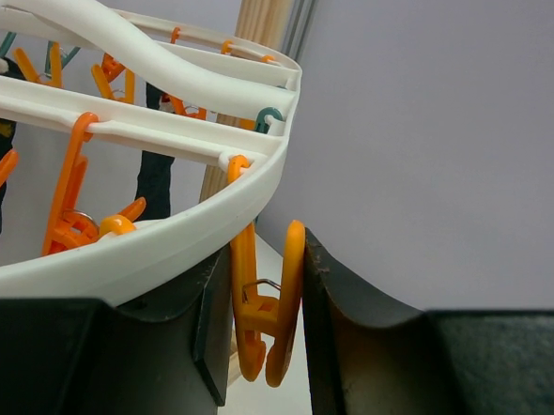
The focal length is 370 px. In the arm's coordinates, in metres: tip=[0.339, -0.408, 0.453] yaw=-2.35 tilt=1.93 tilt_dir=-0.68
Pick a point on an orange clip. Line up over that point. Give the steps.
Orange clip: at (272, 302)
Spot straight below the gripper: (265, 237)
Error right in the picture ~ 0.005 m
Error up in the picture ~ -0.026 m
Picture right, in the arm's axes = (cos(yaw), sin(yaw)) = (cos(-2.35), sin(-2.35)) = (-0.703, -0.711)
Picture up, in the arm's axes = (-sin(yaw), cos(yaw)) = (0.711, -0.703)
Move = error right * picture right + error up * picture up = 0.005 * (-0.703, -0.711) + (-0.026) * (0.711, -0.703) = (-0.022, 0.015) m
Goal = tip + move = (0.339, -0.408) + (-0.022, 0.015) = (0.317, -0.393) m
Length of the move = sqrt((-0.022)**2 + 0.015**2) = 0.027 m
Lined up before the move (within 0.02 m)? 0.027 >= 0.02, so no
